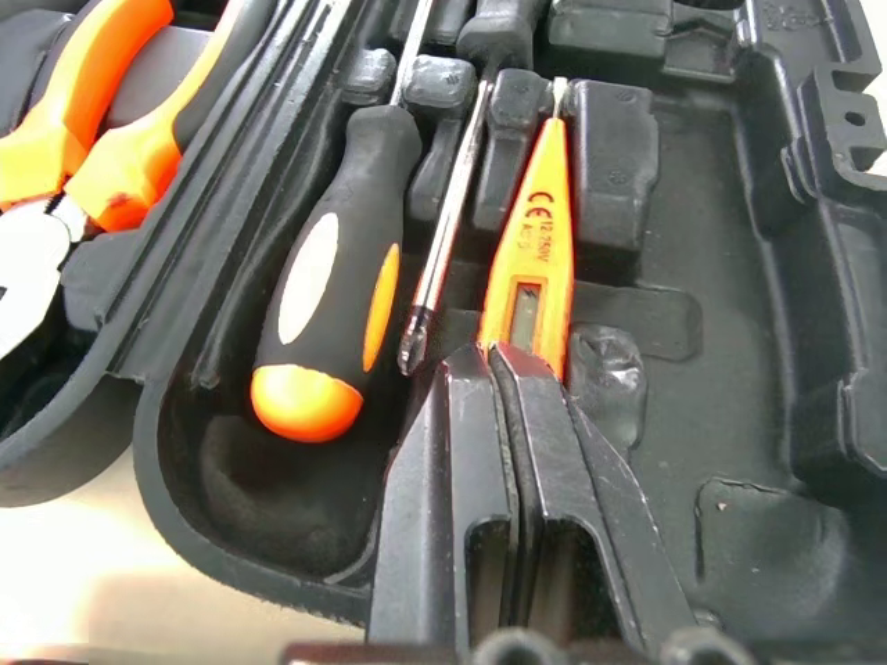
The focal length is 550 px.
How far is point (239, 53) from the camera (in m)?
0.143
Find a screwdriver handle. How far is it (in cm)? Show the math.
Pixel: (326, 297)
Edges: (290, 256), (396, 289)
Size in pixels = √((396 - 290)² + (289 - 256)²) = 111 px
True size ≈ 2.3 cm
Distance from the camera = focal length · true size / size in pixels = 550 · 2.3 / 111 = 11.4 cm
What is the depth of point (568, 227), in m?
0.122
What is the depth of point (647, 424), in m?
0.119
